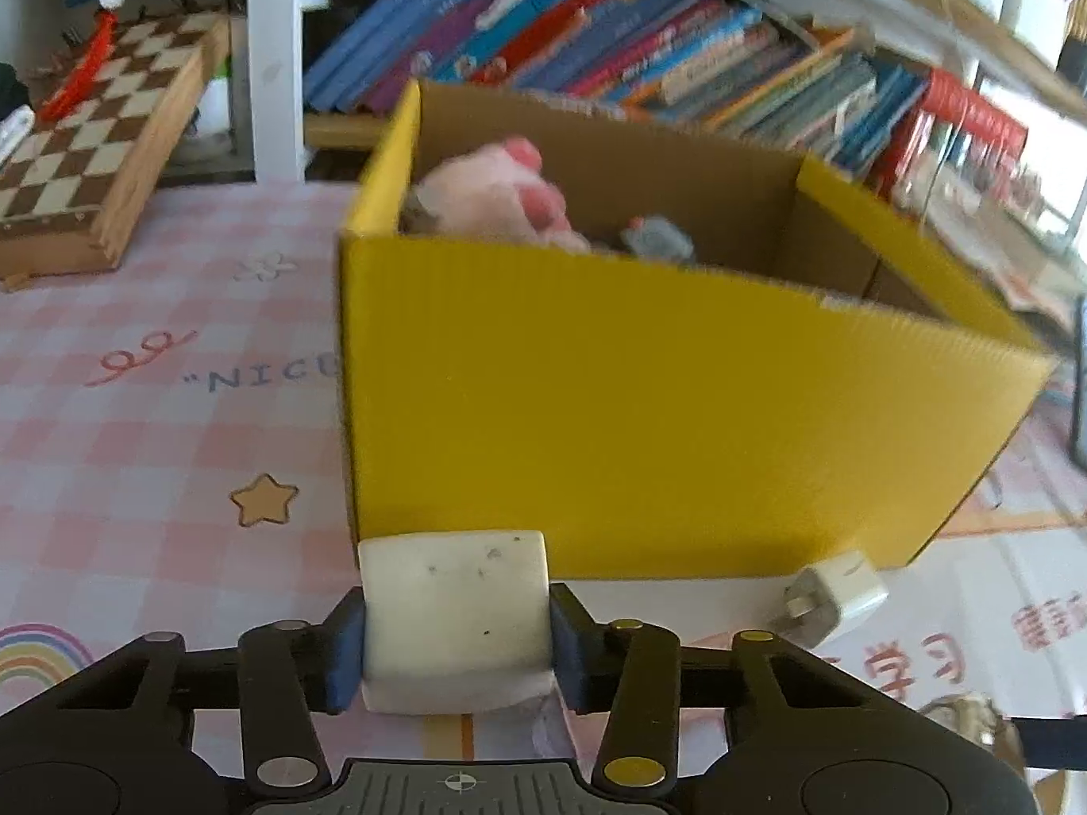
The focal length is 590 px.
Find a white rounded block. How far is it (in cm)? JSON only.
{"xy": [454, 605], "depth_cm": 14.9}
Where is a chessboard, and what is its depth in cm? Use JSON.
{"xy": [96, 144], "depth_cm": 31.5}
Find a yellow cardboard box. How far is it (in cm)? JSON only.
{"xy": [621, 422], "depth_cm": 14.4}
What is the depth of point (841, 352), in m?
0.127
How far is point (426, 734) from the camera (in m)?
0.157
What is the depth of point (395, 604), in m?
0.150
